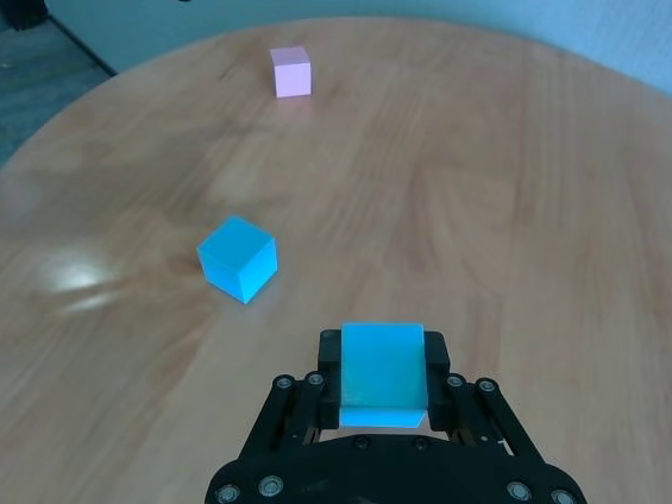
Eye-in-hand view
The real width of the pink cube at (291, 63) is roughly 29 mm.
